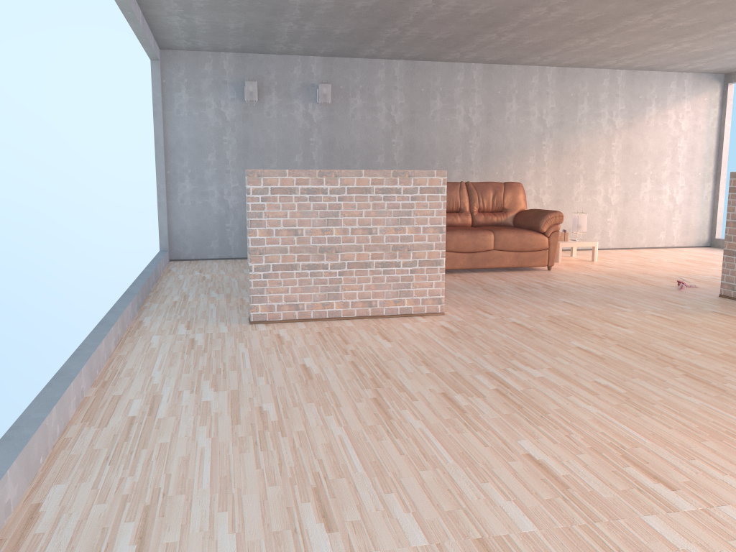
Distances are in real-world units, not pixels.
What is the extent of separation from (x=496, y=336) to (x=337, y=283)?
1166 mm

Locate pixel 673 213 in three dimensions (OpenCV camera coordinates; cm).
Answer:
(442, -90, 921)

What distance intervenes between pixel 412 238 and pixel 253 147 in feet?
12.7

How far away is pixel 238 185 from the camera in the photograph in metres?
7.80

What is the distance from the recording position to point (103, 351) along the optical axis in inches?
135

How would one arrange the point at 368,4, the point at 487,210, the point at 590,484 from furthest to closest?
the point at 487,210 → the point at 368,4 → the point at 590,484

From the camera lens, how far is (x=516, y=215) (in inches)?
296

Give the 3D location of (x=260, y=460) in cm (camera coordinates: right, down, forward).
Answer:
(-38, 66, 228)

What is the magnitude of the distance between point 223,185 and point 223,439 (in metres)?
5.70

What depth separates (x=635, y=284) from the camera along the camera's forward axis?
6103 millimetres

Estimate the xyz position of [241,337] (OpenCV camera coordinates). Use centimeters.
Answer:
(-80, 39, 404)

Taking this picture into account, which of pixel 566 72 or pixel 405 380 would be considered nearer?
pixel 405 380

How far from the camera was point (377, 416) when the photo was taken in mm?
2705

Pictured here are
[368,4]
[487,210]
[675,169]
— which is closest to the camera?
[368,4]

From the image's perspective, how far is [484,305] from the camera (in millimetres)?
5059

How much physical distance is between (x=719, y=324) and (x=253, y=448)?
3.53 metres

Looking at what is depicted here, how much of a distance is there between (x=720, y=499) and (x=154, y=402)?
7.37 ft

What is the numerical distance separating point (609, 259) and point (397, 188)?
452 cm

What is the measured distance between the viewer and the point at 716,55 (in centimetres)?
770

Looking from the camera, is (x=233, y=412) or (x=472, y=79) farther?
(x=472, y=79)

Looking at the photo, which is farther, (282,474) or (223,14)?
(223,14)

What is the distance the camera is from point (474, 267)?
6.78m

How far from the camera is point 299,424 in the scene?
2.62 metres
